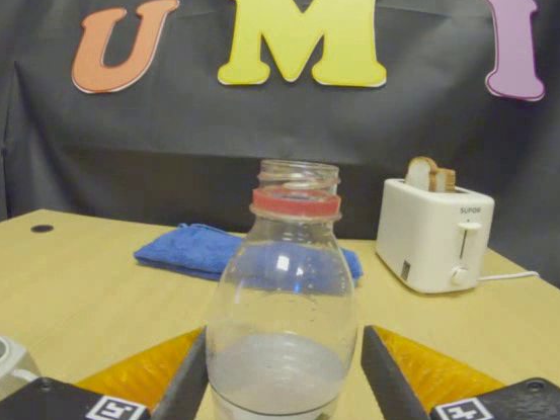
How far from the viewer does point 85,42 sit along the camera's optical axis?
72.5 cm

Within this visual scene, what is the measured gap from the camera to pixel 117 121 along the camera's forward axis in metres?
0.725

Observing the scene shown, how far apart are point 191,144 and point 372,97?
40.0cm

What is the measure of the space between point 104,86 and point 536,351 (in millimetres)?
1053

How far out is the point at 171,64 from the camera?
0.677 metres

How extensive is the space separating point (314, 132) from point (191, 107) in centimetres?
28.4

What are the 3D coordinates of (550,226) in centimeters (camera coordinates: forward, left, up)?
(52.6, -58.6, -5.2)

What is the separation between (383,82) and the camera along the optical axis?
0.572 meters

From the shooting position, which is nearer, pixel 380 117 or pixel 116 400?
pixel 116 400

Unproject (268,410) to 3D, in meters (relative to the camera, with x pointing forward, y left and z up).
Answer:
(0.108, 0.005, -0.092)

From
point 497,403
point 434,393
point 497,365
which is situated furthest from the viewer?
point 497,365

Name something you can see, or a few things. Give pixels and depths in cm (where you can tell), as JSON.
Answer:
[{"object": "water bottle", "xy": [280, 344]}, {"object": "blue towel", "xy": [193, 248], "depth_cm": 47.3}, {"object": "wooden table", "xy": [553, 344]}, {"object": "toaster", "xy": [433, 233], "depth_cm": 40.7}]

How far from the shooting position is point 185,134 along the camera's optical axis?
0.688m

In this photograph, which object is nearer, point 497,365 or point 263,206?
point 263,206

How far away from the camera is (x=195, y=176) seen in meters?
0.705

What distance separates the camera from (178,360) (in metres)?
0.116

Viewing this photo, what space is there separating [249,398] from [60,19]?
4.218ft

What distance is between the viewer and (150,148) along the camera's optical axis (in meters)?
0.713
